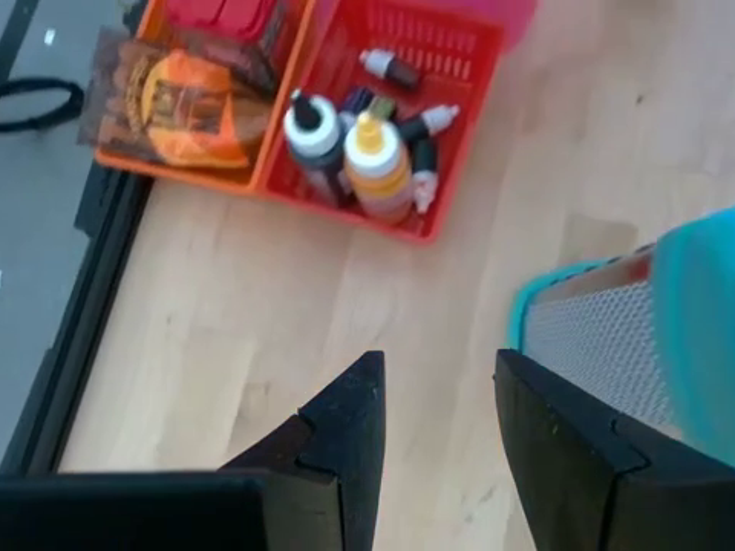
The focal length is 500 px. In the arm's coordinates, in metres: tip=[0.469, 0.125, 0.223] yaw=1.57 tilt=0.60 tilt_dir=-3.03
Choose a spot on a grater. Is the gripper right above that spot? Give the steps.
Grater: pixel (732, 360)
Going straight down, the gripper lands at: (435, 391)
Gap right in the picture: about 0.070 m
Gap up in the picture: about 0.001 m
Picture right, in the arm's axes = (cos(yaw), sin(yaw)) = (cos(1.57), sin(1.57)) = (0.001, 1.000)
Picture up, in the arm's axes = (-sin(yaw), cos(yaw)) = (-1.000, 0.001)
Move = gap right * picture right + gap up * picture up = 0.070 * (0.001, 1.000) + 0.001 * (-1.000, 0.001) = (-0.001, 0.070) m
Target = tip + move = (0.469, 0.125) + (-0.001, 0.070) = (0.468, 0.195) m
Length of the move = sqrt((-0.001)^2 + 0.070^2) = 0.070 m
Lined up (within 0.02 m)? 0.070 >= 0.02, so no
